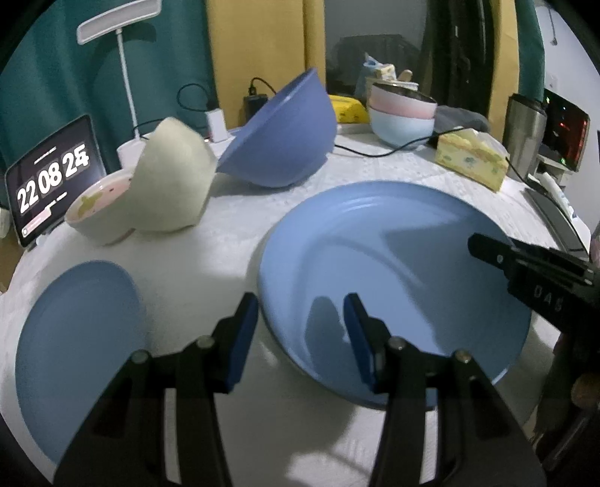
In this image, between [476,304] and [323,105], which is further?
[323,105]

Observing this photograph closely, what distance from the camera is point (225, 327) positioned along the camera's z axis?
8.9cm

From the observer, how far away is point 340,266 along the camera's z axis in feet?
0.52

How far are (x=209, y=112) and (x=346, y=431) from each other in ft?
1.40

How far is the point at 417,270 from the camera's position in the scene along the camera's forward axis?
0.504ft

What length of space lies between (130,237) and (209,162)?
13.3 centimetres

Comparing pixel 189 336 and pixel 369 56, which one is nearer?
pixel 189 336

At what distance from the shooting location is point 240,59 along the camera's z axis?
31.5 centimetres

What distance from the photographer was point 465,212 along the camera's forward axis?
0.16 meters

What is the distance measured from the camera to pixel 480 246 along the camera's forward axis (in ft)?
0.41

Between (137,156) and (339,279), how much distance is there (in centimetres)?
38.7

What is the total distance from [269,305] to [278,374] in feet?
0.14

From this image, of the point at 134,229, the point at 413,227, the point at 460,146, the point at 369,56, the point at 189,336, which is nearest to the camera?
the point at 189,336

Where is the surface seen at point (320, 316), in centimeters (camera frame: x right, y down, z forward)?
(1.3, 4.4, 13.0)

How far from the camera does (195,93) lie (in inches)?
13.83

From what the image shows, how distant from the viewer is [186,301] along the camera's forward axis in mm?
153

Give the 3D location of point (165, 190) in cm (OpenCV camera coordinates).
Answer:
(-10.6, -4.1, 15.8)

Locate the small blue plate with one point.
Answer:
[75,337]

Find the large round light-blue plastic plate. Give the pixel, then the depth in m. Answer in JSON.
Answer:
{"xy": [394, 277], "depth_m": 0.152}
